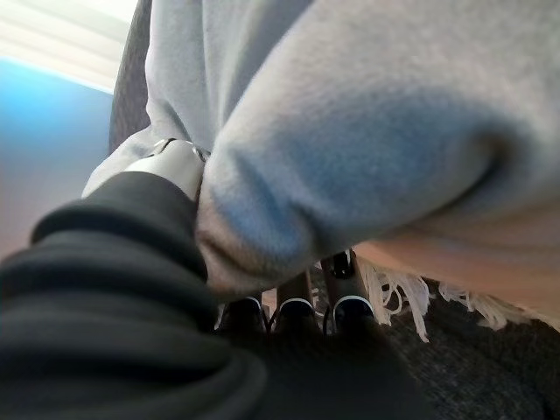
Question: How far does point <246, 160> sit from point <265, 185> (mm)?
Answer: 9 mm

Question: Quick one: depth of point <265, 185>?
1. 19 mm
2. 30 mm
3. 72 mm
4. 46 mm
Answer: 3

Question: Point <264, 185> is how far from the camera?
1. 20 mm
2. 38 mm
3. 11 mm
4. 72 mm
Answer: 4

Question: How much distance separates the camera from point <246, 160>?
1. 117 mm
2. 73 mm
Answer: 2

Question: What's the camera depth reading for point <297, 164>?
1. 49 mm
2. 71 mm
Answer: 2

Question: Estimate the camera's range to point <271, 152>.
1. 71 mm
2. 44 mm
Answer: 1

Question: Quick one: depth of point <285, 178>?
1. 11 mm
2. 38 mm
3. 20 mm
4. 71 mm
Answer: 4

